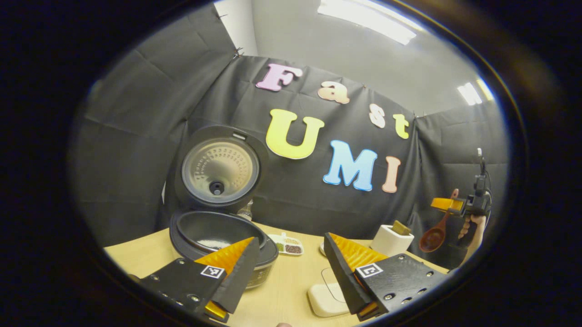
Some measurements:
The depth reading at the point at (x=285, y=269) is 371 mm.
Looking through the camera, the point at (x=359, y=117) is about 943 mm away.
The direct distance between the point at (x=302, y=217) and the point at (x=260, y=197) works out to 290 mm.
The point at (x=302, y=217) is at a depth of 838 mm.
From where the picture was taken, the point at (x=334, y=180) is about 889 mm away.
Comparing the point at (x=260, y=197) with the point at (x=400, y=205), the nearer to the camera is the point at (x=260, y=197).
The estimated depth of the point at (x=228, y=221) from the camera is 365 mm.
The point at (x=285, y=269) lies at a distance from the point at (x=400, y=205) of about 1123 mm.
